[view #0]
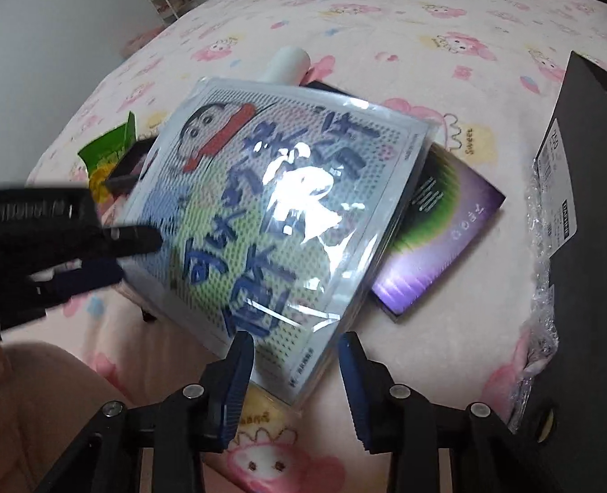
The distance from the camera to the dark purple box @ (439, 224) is 14 centimetres.
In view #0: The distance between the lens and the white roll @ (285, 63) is 24 centimetres.
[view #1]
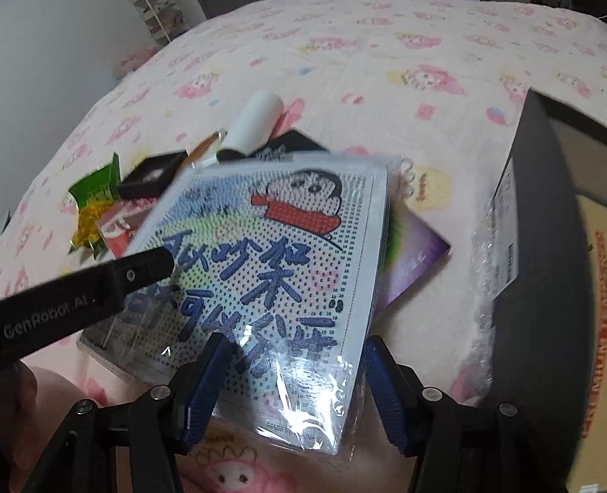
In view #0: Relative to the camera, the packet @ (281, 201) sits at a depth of 14 centimetres.
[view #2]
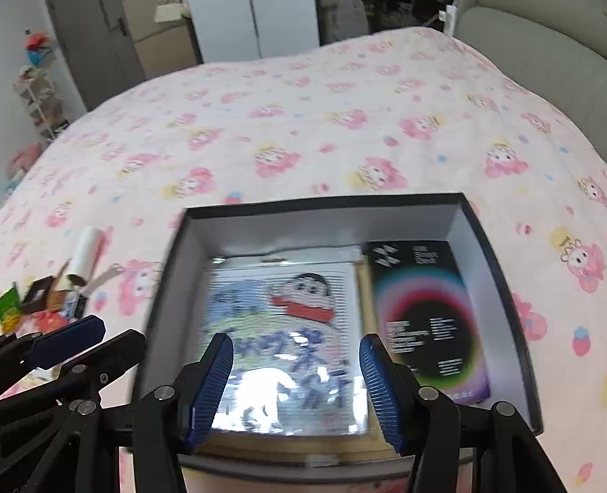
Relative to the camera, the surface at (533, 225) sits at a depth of 28 centimetres.
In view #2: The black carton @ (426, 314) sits 24 centimetres from the camera.
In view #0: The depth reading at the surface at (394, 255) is 14 centimetres.
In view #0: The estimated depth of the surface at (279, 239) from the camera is 14 centimetres.
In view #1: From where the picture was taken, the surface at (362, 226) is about 14 centimetres away.
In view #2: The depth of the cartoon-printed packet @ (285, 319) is 25 centimetres.
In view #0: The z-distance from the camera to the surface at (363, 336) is 14 centimetres.
